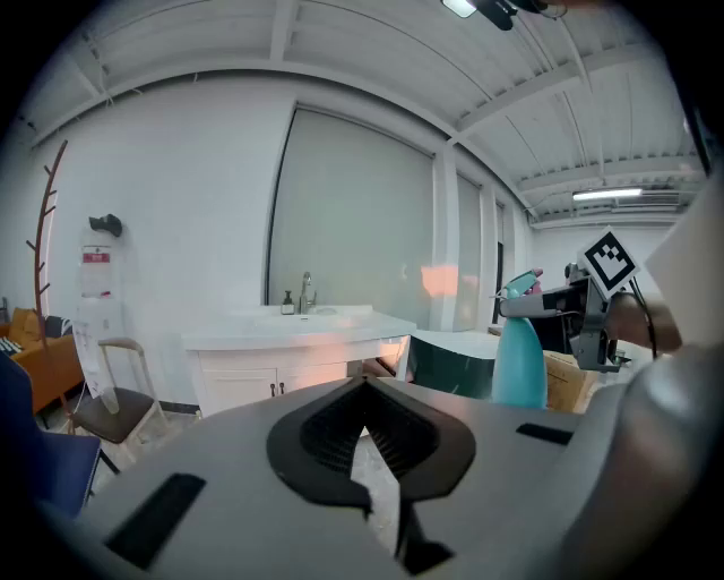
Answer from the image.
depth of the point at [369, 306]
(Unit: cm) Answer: 128.6 cm
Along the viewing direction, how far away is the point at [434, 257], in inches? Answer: 68.4 in
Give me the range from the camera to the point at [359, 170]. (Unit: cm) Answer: 133.8 cm
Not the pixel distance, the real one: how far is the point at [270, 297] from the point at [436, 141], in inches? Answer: 93.1 in
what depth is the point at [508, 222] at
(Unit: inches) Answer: 96.1 in
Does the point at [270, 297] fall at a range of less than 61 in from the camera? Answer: yes
